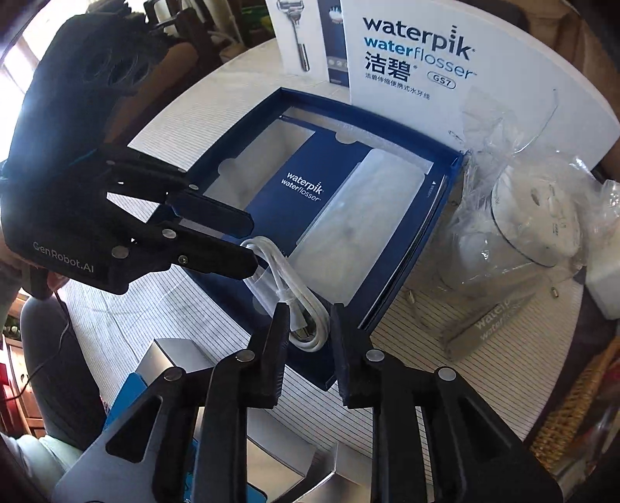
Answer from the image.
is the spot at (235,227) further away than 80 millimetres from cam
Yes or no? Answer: yes
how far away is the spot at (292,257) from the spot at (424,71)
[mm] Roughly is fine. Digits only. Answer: 157
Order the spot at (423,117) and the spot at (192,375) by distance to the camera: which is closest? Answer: spot at (192,375)
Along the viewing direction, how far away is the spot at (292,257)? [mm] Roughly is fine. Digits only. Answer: 152
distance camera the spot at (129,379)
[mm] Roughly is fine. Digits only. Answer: 150
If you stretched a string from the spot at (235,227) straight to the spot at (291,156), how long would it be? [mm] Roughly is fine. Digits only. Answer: 79
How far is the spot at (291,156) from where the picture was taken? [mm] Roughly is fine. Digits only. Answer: 189
